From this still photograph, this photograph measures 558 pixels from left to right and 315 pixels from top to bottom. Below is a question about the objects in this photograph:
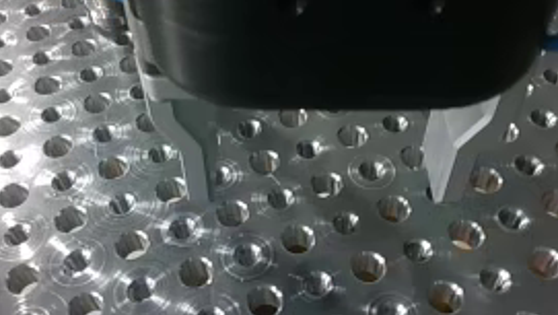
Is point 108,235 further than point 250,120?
No

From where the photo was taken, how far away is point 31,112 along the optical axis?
20.2cm

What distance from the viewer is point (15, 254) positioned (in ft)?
0.553

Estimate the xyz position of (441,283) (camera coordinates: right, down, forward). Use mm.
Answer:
(41, 32, 159)

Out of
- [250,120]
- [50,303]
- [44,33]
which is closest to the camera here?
[50,303]

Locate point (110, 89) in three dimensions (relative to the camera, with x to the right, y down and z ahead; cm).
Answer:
(-5.6, -2.2, 20.7)

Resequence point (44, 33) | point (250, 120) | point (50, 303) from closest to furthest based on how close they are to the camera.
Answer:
point (50, 303), point (250, 120), point (44, 33)

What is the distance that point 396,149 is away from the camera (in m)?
0.187

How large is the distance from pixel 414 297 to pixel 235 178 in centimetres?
6.0

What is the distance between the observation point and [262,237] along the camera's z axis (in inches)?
6.65

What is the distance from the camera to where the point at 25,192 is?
182 millimetres

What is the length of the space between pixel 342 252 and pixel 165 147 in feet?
0.209

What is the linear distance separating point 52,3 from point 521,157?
0.175 metres

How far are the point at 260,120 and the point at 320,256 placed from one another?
5.1 cm

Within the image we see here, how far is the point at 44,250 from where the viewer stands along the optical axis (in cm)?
16.9

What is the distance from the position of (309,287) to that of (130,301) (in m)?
0.046

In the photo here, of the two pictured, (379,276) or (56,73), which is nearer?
(379,276)

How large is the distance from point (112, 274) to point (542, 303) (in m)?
0.109

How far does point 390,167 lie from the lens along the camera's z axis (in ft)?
0.598

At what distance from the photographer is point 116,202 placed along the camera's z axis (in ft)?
0.586

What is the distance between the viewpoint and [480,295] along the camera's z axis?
156mm

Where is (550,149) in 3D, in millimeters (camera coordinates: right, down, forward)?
(80, -2, 184)
